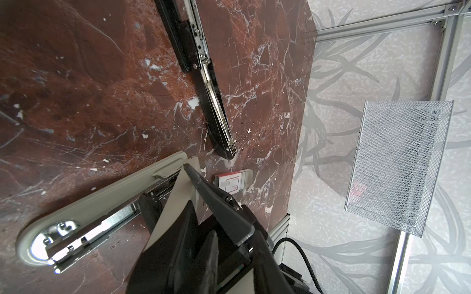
Query: How should I move, left or right, to get my gripper in line with the beige-grey stapler at (84, 211)?
Result: left
Query: Determine whether the black stapler at (211, 106) is positioned to the right of the gripper in the frame.
Result: no
Query: Up or down relative to the camera picture to get the arm pointing at the black stapler at (211, 106)?
Result: up
